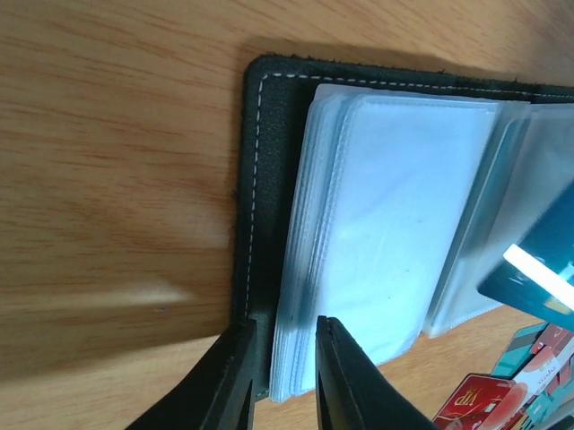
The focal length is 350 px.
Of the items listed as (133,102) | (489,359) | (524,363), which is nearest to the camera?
(133,102)

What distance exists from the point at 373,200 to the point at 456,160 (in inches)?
1.19

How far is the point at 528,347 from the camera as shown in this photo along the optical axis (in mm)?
250

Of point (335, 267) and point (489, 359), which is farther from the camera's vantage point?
point (489, 359)

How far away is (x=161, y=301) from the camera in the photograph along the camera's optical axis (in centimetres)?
8.5

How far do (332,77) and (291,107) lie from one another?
1.2cm

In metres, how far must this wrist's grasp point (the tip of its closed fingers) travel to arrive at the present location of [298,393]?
0.029

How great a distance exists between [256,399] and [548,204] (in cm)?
13.4

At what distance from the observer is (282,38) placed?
7.1 centimetres

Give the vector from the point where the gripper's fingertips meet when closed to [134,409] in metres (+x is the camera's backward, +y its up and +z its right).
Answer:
(-0.001, -0.021, -0.042)

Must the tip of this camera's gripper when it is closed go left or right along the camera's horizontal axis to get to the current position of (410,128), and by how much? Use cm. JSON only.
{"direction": "right", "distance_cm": 2.9}

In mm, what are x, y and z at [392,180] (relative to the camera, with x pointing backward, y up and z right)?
(-88, 8, 27)

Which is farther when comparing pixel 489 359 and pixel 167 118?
pixel 489 359

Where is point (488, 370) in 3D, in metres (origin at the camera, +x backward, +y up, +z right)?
(-0.234, -0.106, 0.137)

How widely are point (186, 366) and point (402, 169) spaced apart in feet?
0.261

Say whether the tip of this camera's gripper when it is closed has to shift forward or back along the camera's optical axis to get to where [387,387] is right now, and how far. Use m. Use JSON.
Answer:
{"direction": "back", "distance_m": 0.036}

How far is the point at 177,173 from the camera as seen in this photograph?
2.87 inches

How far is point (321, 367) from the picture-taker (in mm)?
84

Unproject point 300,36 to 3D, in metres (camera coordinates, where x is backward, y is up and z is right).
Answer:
(-0.073, 0.037, 0.003)

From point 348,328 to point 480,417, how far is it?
0.772 feet

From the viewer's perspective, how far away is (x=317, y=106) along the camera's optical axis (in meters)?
0.071

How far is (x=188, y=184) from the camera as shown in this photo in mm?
75

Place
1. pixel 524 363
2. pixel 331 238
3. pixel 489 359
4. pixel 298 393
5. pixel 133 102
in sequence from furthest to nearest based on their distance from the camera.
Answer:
pixel 524 363 → pixel 489 359 → pixel 298 393 → pixel 331 238 → pixel 133 102

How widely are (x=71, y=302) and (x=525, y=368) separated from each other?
0.313 metres

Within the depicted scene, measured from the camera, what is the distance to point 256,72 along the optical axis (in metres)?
0.069

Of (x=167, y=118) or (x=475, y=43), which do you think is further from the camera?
(x=475, y=43)

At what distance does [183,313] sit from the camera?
0.090 metres
